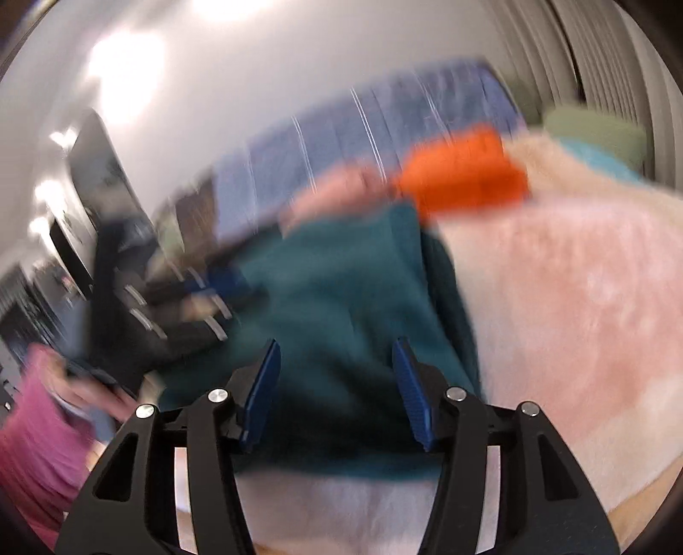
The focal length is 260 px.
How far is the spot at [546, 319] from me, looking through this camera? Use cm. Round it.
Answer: ~16 cm.
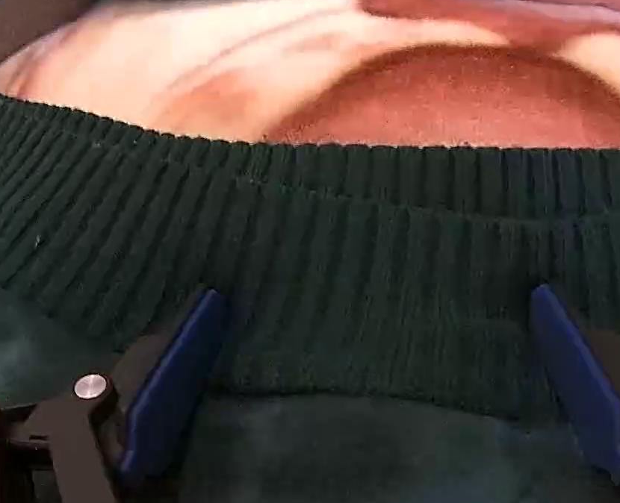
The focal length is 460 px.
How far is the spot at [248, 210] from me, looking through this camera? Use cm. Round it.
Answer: ~13 cm.
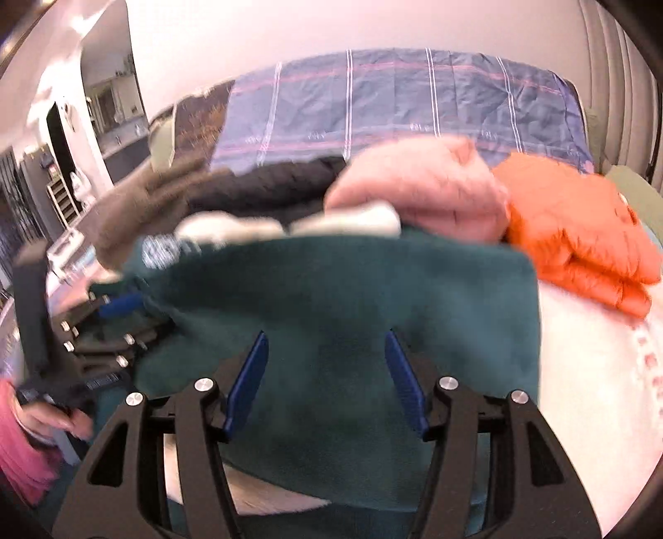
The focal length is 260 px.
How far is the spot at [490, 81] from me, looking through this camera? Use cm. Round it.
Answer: ~59 cm.
